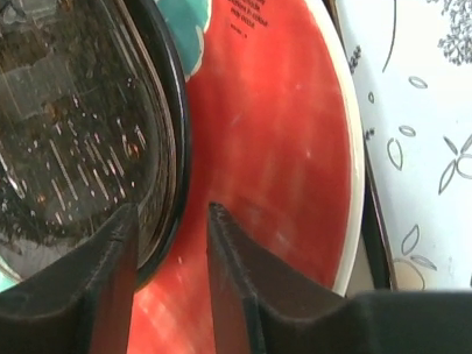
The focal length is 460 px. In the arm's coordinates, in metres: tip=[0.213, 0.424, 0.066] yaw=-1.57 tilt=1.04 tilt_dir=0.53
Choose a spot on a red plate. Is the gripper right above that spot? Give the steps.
Red plate: pixel (273, 104)
Going straight down, the gripper lands at: (172, 214)
Gap right in the image ~ 0.026 m
Gap up in the image ~ 0.036 m
Image right, in the arm's axes = (cos(yaw), sin(yaw)) = (cos(-1.57), sin(-1.57)) = (0.001, -1.000)
Image up, in the arm's axes = (-sin(yaw), cos(yaw)) = (1.000, 0.001)
Move = gap right * image right + gap up * image up = 0.026 * (0.001, -1.000) + 0.036 * (1.000, 0.001) = (0.036, -0.026) m
Target = tip + move = (0.213, 0.424) + (0.036, -0.026) = (0.249, 0.398) m
Length of the move = sqrt(0.036**2 + (-0.026)**2) = 0.044 m
Lined up (within 0.02 m)? 0.044 >= 0.02, so no
